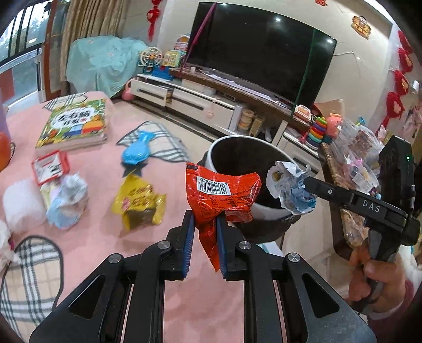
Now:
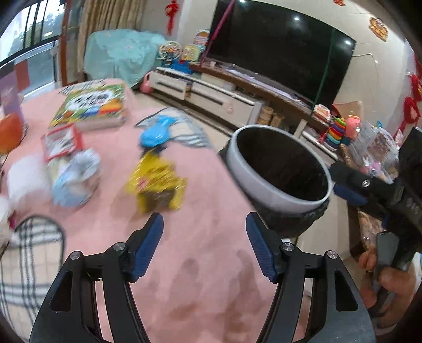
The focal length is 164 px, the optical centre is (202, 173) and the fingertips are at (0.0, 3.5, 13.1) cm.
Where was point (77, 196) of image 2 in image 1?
[69, 218]
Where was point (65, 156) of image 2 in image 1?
[54, 180]
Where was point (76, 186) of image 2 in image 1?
[68, 209]
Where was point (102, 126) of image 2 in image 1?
[86, 144]
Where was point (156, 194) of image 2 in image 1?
[139, 212]
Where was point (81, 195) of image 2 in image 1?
[72, 216]
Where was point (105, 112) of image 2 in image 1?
[88, 130]
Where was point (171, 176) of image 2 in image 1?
[151, 196]
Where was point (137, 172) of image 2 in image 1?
[121, 192]
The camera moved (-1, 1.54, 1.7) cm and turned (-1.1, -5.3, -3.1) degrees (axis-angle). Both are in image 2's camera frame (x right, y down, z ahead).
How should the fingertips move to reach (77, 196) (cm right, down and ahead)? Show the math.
Match in image 1: (69, 218)
Lens distortion: too large to triangulate
Depth by eye: about 13.0 cm
Right of the camera: about -12.9 cm
Down from the camera: about 2.3 cm
From the fingertips = (right, down, depth) - fingertips = (-12.9, 2.3, 13.0) - (0.0, 3.5, 13.1) = (-12.9, -1.2, -0.1) cm
Between the fingers? no
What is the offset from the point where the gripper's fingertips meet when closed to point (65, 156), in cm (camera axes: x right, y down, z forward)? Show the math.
Match in image 1: (54, 180)
Lens distortion: too large to triangulate
Depth by eye: about 13.4 cm
Right of the camera: about -15.5 cm
Down from the camera: about -1.9 cm
From the fingertips = (right, down, depth) - fingertips = (-15.5, -1.9, 13.4) - (0.0, 3.5, 13.1) = (-15.5, -5.4, 0.3) cm
Between the fingers? no
